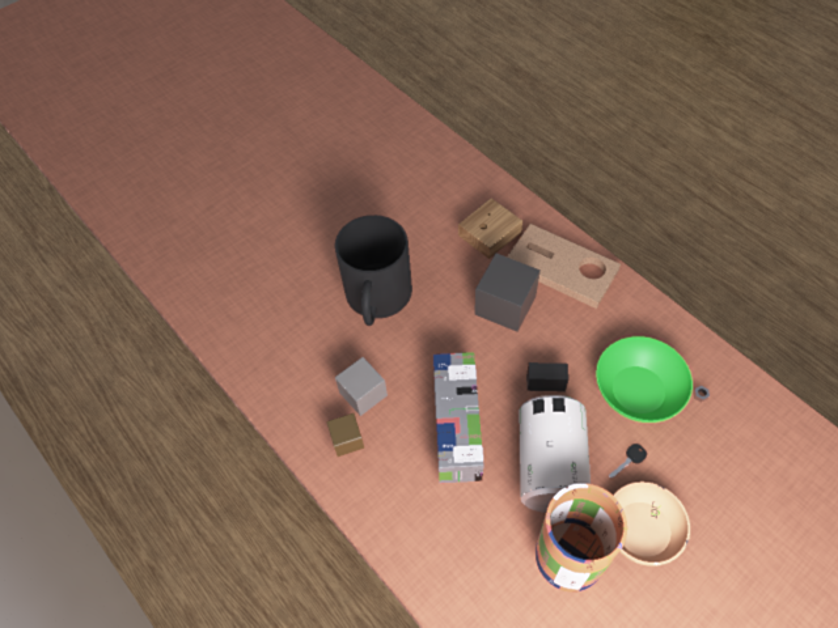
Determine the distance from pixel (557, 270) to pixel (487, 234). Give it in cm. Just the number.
10
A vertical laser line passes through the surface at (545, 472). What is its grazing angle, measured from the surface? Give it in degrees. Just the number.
67
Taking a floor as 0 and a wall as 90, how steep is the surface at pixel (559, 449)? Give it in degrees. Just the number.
2
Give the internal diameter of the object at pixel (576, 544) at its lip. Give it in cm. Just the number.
7
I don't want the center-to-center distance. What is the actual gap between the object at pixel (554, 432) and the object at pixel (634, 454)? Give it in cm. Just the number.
4
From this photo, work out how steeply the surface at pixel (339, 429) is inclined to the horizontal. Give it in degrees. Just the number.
0
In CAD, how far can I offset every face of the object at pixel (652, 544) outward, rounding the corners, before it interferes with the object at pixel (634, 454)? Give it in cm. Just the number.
3
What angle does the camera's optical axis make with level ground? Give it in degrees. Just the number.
58
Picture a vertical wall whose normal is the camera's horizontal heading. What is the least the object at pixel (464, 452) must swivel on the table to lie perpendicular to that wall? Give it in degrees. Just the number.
2
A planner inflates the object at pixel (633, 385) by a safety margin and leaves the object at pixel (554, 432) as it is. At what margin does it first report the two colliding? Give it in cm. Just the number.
3
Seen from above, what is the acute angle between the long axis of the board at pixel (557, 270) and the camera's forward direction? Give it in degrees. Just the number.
54
